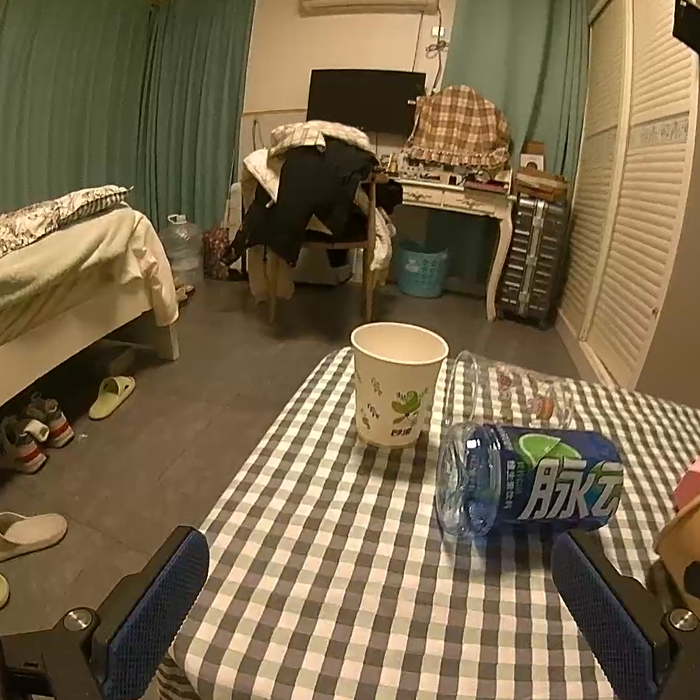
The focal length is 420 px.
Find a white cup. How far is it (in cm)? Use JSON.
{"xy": [400, 393], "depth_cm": 29.2}
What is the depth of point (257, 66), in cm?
207.9
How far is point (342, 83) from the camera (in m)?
2.01
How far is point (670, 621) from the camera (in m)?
0.06
